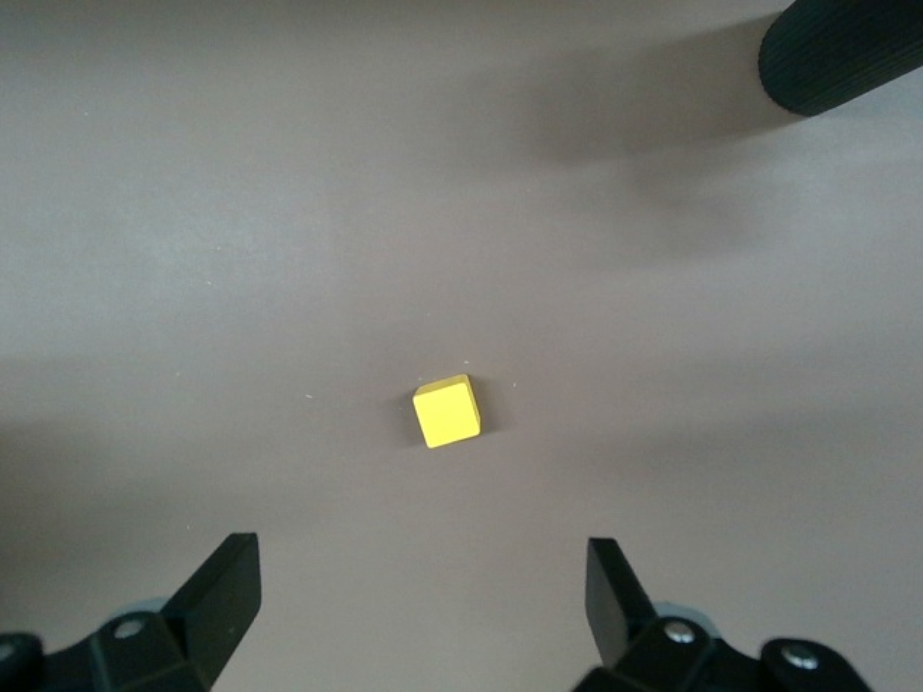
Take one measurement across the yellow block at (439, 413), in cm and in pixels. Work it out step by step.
Physical size ≈ 5.2 cm
Opposite edges: (418, 419), (475, 403)
Size in the image = √((475 - 418)² + (419 - 403)²) = 59 px
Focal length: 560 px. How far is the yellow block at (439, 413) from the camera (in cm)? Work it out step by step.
Distance = focal length · physical size / size in the image = 560 · 5.2 / 59 = 49.4 cm
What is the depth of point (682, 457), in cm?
53.8
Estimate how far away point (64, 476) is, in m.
0.56
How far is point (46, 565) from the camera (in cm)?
57.5
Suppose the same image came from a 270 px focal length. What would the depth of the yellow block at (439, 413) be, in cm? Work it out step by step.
Distance = focal length · physical size / size in the image = 270 · 5.2 / 59 = 23.8 cm
